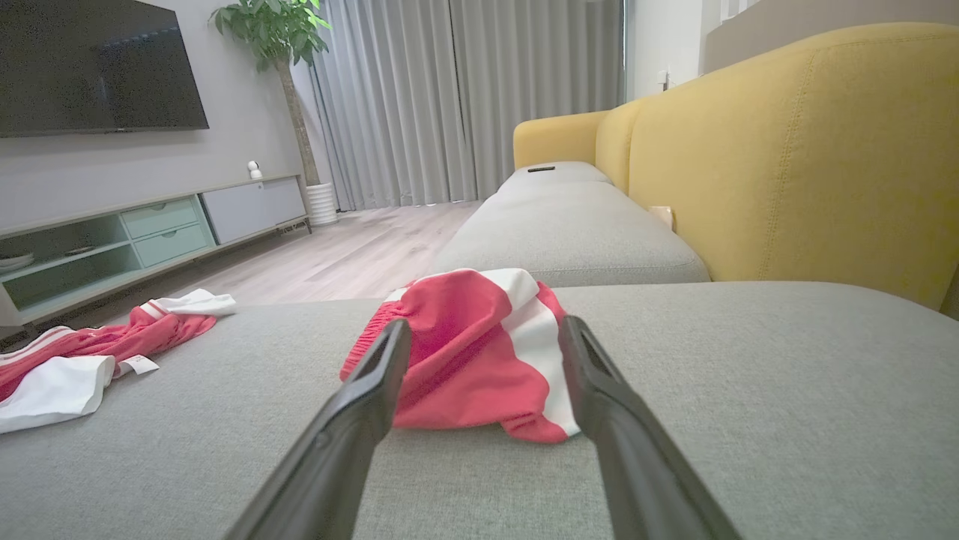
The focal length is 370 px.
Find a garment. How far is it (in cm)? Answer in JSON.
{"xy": [484, 377], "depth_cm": 24.6}
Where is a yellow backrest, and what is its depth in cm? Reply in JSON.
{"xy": [794, 151], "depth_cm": 50.3}
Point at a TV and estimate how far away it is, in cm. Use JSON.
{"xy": [94, 62], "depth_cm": 183.0}
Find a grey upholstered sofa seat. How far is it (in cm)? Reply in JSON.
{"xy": [560, 227], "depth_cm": 83.6}
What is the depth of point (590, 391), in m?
0.080
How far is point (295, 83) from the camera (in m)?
3.464
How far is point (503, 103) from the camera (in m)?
3.546
